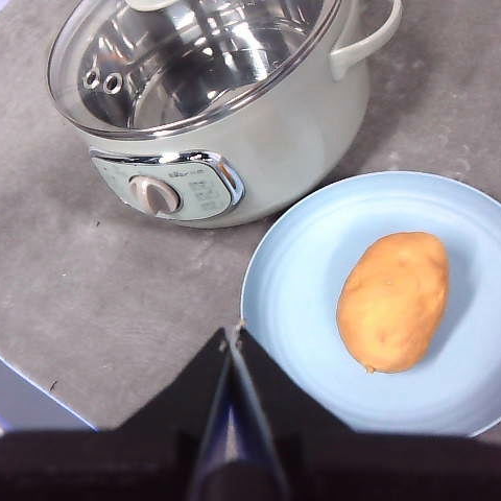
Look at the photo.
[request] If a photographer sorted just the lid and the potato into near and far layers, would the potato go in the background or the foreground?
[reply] the foreground
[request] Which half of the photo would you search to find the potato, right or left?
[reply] right
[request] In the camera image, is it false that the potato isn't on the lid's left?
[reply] no
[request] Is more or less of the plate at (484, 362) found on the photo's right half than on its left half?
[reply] more
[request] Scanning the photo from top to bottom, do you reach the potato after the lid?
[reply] yes
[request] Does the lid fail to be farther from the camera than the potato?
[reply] no
